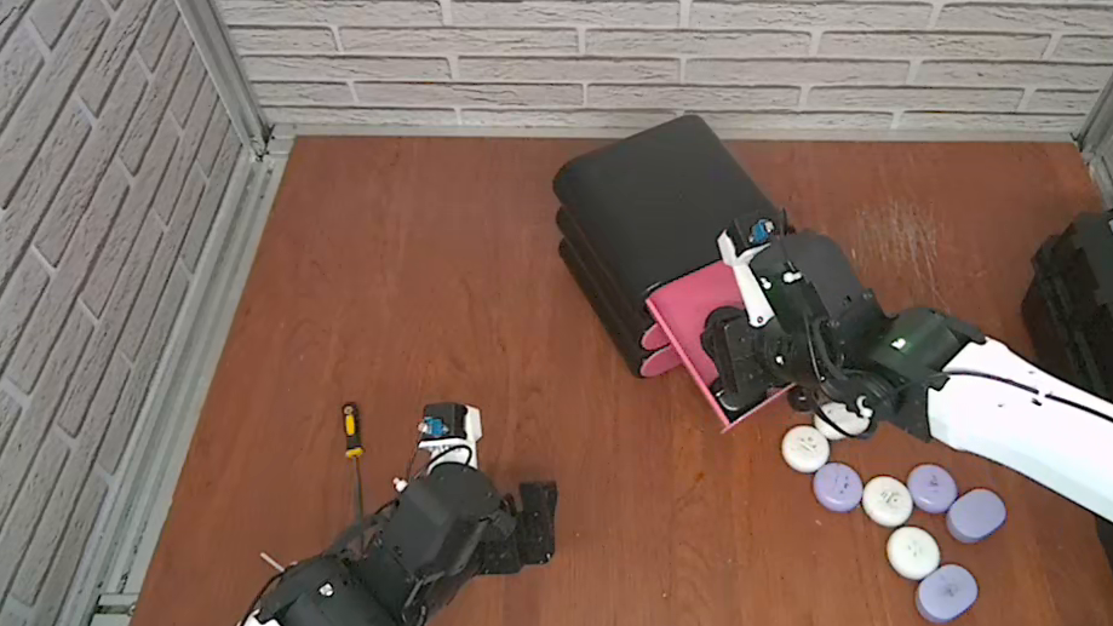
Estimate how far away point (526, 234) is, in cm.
111.8
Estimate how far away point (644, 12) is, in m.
1.116
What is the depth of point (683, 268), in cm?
87.0
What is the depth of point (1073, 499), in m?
0.517
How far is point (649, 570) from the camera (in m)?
0.857
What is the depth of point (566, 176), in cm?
95.6
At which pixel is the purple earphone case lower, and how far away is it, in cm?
(946, 591), 82.6 cm
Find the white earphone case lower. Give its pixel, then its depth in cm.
(912, 552), 85.3 cm
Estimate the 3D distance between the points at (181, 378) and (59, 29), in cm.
41.9
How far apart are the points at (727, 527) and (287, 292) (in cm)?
59.1
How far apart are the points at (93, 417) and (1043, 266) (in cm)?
102.2
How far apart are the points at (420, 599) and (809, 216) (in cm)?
69.6
